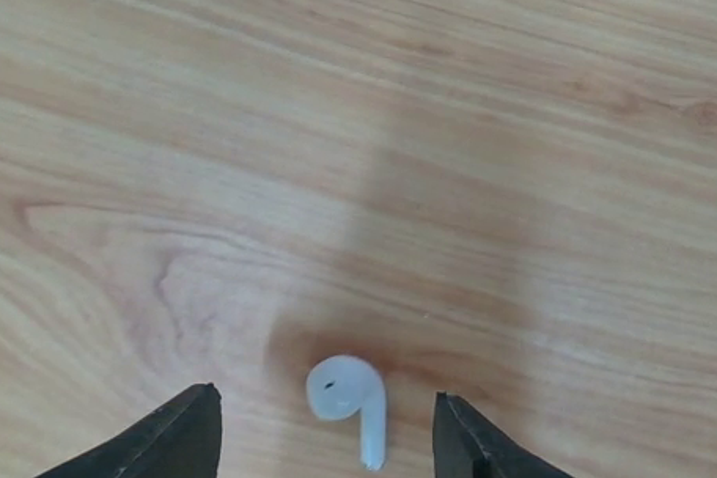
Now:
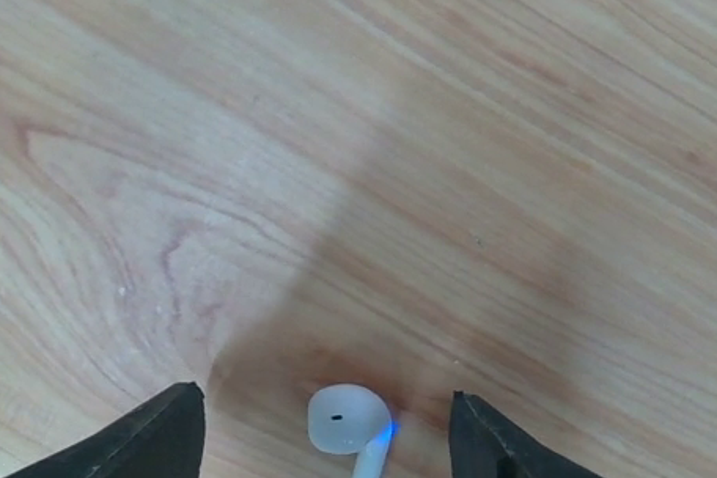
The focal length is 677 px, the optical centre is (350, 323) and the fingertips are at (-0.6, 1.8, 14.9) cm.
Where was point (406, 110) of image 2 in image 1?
[326, 110]
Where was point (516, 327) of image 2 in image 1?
[469, 272]
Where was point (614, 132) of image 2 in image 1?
[506, 83]
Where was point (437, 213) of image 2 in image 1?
[375, 189]
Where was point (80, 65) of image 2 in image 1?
[55, 142]
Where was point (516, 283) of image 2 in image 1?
[458, 233]
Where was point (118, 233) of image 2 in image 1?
[116, 275]
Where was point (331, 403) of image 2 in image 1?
[323, 374]
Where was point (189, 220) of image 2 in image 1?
[171, 250]
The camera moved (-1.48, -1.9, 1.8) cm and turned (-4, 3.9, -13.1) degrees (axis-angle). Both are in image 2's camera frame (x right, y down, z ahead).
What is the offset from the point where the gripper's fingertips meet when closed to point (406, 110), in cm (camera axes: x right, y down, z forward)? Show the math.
In image 1: (326, 110)
Lens distortion: small
Without the rotation = (326, 110) rotated by (4, -3.9, 13.1) degrees = (335, 51)
Shift in x = 335 - 406 = -71 px
Pixels from centre = 335 - 350 = -15 px
Depth = (focal length × move right - pixels from centre × move ahead) / shift = (677 × (-1.48) - (-15) × 1.8) / (-71) = (-1001.96 - (-27)) / (-71) = -974.96 / (-71) = 13.7 cm
Right of the camera = (x - centre x) × depth / focal length = (406 - 350) × 13.7 / 677 = 1.1 cm
Down from the camera = (y - centre y) × depth / focal length = (110 - 323) × 13.7 / 677 = -4.3 cm
Offset = (right, down, depth) - fingertips = (1.1, -4.3, 13.7) - (-0.6, 1.8, 14.9) = (1.7, -6.1, -1.2) cm
Would the fingertips close on that exact spot? no
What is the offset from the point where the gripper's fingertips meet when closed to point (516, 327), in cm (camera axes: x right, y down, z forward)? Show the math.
In image 1: (469, 272)
Lens distortion: small
Without the rotation = (469, 272) rotated by (4, -3.9, 13.1) degrees = (437, 248)
Shift in x = 437 - 516 = -79 px
Pixels from centre = 437 - 350 = 87 px
Depth = (focal length × move right - pixels from centre × move ahead) / shift = (677 × (-1.48) - 87 × 1.8) / (-79) = (-1001.96 - 156.6) / (-79) = -1158.56 / (-79) = 14.7 cm
Right of the camera = (x - centre x) × depth / focal length = (516 - 350) × 14.7 / 677 = 3.6 cm
Down from the camera = (y - centre y) × depth / focal length = (327 - 323) × 14.7 / 677 = 0.1 cm
Offset = (right, down, depth) - fingertips = (3.6, 0.1, 14.7) - (-0.6, 1.8, 14.9) = (4.2, -1.7, -0.2) cm
Would the fingertips close on that exact spot? maybe
